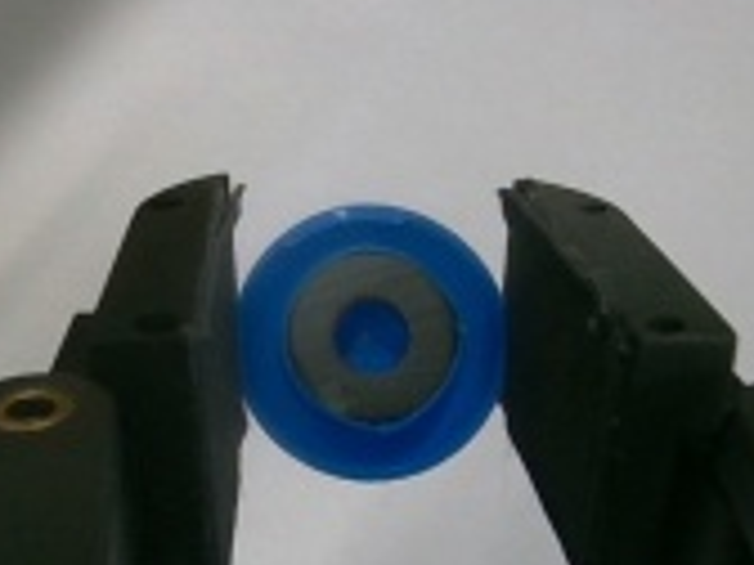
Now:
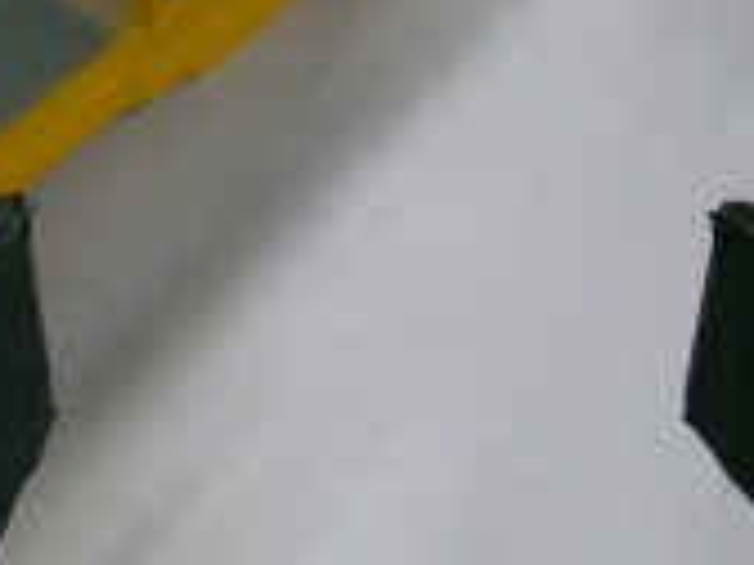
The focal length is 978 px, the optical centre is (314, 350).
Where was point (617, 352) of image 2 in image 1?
[520, 85]
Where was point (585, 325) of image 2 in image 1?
[487, 56]
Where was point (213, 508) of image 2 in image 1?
[75, 259]
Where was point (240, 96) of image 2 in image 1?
out of view
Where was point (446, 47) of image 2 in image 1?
out of view
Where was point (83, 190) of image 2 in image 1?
out of view
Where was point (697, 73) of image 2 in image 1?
out of view
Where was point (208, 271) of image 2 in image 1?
out of view
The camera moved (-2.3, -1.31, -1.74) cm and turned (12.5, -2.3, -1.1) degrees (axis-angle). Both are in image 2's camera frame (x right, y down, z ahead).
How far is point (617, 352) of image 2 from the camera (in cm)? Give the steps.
In image 1: (520, 85)
Lens distortion: small
Corrected for the turn = (520, 85) rotated by (-12.5, 2.3, 1.1) degrees = (557, 307)
Parallax in x = 557 - 617 = -60 px
Pixels from centre = 557 - 314 = 243 px
Depth = (focal length * move right - pixels from centre * move ahead) / parallax = (978 * (-2.3) - 243 * (-1.74)) / (-60) = (-2249.4 - (-422.82)) / (-60) = -1826.58 / (-60) = 30.4 cm
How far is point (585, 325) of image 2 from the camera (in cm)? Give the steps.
In image 1: (487, 56)
Lens distortion: small
Corrected for the turn = (487, 56) rotated by (-12.5, 2.3, 1.1) degrees = (524, 280)
Parallax in x = 524 - 585 = -61 px
Pixels from centre = 524 - 314 = 210 px
Depth = (focal length * move right - pixels from centre * move ahead) / parallax = (978 * (-2.3) - 210 * (-1.74)) / (-61) = (-2249.4 - (-365.4)) / (-61) = -1884 / (-61) = 30.9 cm
